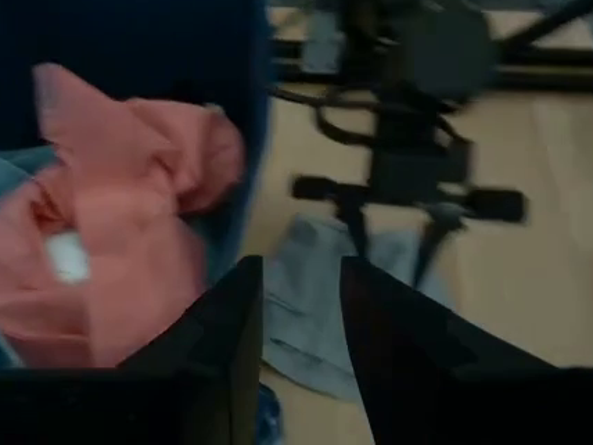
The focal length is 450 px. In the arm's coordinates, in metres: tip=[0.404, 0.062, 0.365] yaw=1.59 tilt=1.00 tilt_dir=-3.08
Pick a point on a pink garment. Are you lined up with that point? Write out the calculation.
Pink garment: pixel (150, 153)
Where the gripper would land, going straight down: below the image
Offset right in the image ≈ -0.100 m
Offset up in the image ≈ 0.172 m
Image right, in the arm's axes = (cos(yaw), sin(yaw)) = (cos(1.59), sin(1.59)) = (-0.019, 1.000)
Image up, in the arm's axes = (-sin(yaw), cos(yaw)) = (-1.000, -0.019)
Move = offset right · image right + offset up · image up = -0.100 · (-0.019, 1.000) + 0.172 · (-1.000, -0.019) = (-0.170, -0.103) m
Goal = tip + move = (0.404, 0.062) + (-0.170, -0.103) = (0.234, -0.041) m
Length of the move = √((-0.170)² + (-0.103)²) = 0.199 m
Lined up (within 0.02 m)? 0.199 ≥ 0.02, so no
